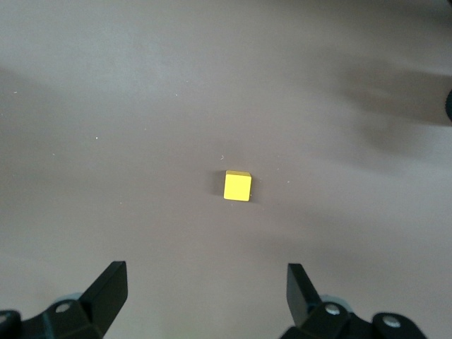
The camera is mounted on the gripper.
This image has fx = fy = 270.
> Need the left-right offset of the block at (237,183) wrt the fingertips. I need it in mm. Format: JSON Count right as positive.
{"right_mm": 34}
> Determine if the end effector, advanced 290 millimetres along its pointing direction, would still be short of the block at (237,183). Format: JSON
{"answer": true}
